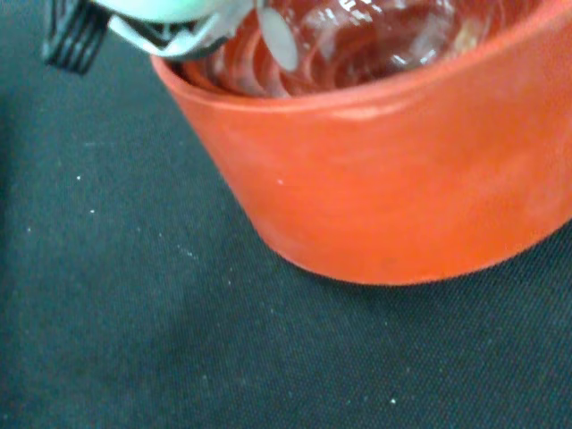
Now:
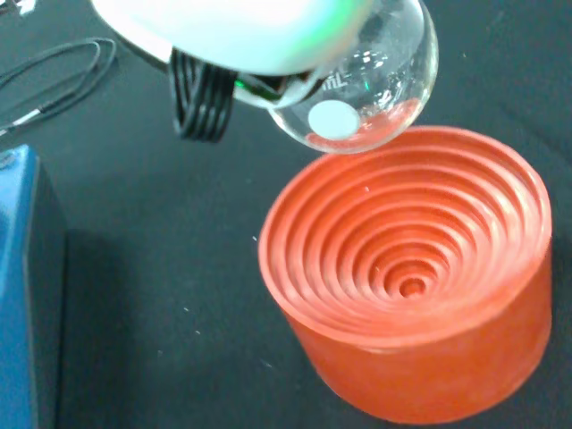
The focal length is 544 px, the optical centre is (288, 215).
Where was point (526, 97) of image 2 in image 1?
out of view
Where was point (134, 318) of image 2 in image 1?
[3, 190]
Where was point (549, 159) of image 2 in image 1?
out of view
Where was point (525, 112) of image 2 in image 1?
out of view
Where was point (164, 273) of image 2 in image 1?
[51, 130]
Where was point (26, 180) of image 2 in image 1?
out of view
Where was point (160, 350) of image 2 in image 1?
[35, 234]
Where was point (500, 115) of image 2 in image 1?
out of view
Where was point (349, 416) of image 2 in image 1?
[308, 326]
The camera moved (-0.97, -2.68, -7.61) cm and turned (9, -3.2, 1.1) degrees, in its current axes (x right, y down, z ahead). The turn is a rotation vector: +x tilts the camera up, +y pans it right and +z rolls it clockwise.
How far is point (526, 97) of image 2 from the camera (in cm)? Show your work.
In image 1: out of view, so can't triangulate
Depth by eye: about 28.2 cm
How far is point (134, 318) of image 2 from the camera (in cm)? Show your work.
In image 1: (3, 190)
Lens distortion: small
Without the rotation = (3, 190) rotated by (-9, 3.2, -1.1) degrees = (40, 280)
Shift in x = 40 - 134 = -94 px
Pixels from centre = 40 - 288 = -248 px
Depth = (focal length * move right - pixels from centre * move ahead) / shift = (544 * (-0.97) - (-248) * (-7.61)) / (-94) = (-527.68 - 1887.28) / (-94) = -2414.96 / (-94) = 25.7 cm
